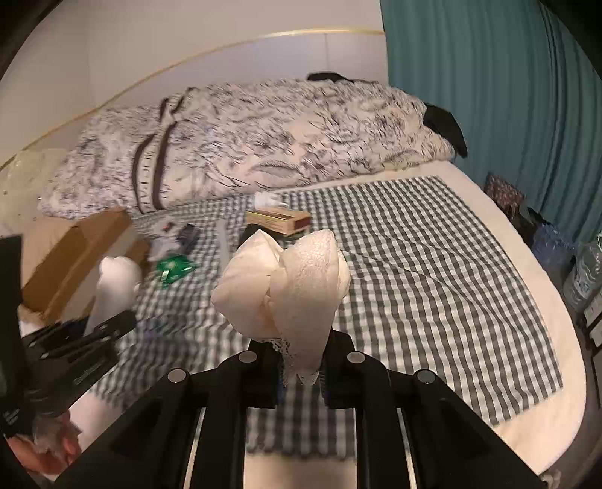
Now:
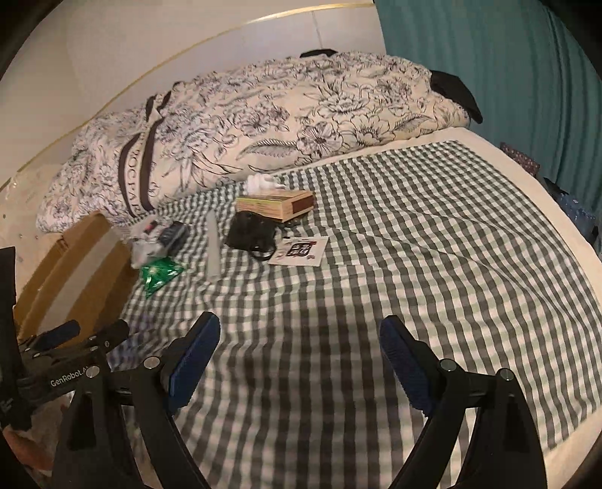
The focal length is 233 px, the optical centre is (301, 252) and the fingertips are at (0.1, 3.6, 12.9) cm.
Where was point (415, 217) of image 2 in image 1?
[390, 242]
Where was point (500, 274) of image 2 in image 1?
[451, 289]
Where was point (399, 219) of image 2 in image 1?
[377, 242]
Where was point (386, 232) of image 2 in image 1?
[365, 251]
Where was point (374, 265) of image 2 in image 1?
[354, 275]
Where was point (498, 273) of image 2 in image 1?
[450, 289]
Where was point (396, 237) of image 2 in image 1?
[373, 256]
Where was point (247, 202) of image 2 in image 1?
[256, 217]
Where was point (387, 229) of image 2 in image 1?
[367, 249]
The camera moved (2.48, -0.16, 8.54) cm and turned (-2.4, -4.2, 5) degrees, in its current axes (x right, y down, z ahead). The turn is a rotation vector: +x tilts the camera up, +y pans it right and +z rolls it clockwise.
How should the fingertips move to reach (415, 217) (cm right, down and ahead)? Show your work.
In image 1: (390, 242)
Lens distortion: small
Without the rotation = (390, 242) rotated by (2.4, 4.2, -5) degrees = (409, 223)
Disparity in x = 409 - 415 = -6 px, too small to triangulate
Depth by eye ≈ 28.8 cm
Right of the camera ≈ 15.7 cm
Down from the camera ≈ -4.7 cm
Offset = (right, down, depth) - fingertips = (15.7, -4.7, 28.8) - (0.1, 3.6, 12.9) = (15.6, -8.3, 15.9) cm
If I closed now, would that point be between the fingertips? no
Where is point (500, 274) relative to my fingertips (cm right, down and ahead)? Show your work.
In image 1: (451, 289)
Lens distortion: too large to triangulate
Depth by eye ≈ 18.8 cm
Right of the camera ≈ 22.3 cm
Down from the camera ≈ 2.4 cm
Offset = (right, down, depth) - fingertips = (22.3, 2.4, 18.8) - (0.1, 3.6, 12.9) = (22.2, -1.2, 5.9) cm
If I closed now, would that point be between the fingertips? no
